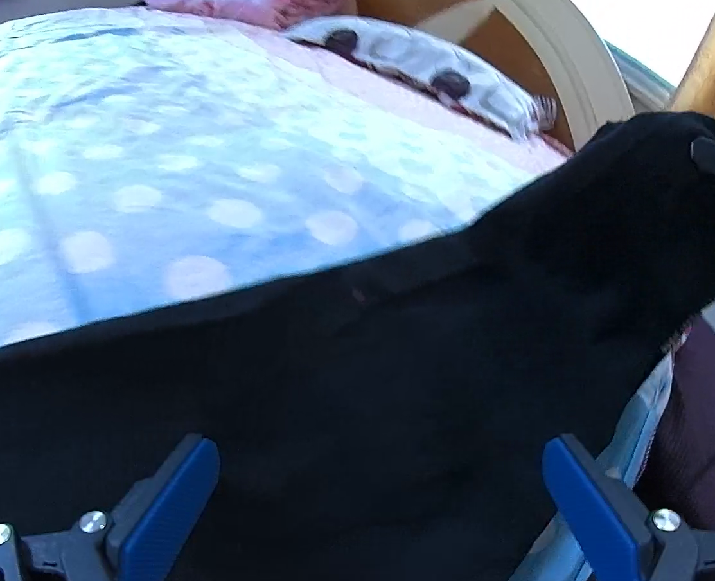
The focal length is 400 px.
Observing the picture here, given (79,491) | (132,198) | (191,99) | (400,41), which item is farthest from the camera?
(400,41)

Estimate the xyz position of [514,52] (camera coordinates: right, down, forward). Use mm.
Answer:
(420, -672, 883)

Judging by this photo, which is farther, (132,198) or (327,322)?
(132,198)

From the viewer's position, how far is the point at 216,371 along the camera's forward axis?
134 mm

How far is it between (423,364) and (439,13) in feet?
3.954

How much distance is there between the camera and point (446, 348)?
0.176 meters

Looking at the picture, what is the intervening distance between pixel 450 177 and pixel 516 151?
0.936 feet

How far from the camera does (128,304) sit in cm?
15.3

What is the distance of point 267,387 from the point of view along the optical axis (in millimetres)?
137

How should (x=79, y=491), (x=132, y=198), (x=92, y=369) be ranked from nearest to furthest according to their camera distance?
(x=79, y=491)
(x=92, y=369)
(x=132, y=198)

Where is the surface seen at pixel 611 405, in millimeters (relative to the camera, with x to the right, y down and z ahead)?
(136, 60, 172)

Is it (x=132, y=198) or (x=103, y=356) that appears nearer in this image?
(x=103, y=356)

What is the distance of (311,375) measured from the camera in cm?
14.6

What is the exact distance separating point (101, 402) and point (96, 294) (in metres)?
0.062

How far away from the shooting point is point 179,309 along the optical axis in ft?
0.473

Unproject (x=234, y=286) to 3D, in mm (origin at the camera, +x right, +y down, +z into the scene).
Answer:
(-59, -3, 184)

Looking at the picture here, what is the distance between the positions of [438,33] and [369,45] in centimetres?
40.1

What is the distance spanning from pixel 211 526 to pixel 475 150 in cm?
47.5

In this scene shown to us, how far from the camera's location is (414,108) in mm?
606

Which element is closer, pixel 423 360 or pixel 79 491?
pixel 79 491

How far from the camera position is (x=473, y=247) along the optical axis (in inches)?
8.79

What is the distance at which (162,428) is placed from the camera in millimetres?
114

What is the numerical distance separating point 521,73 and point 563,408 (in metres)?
1.040
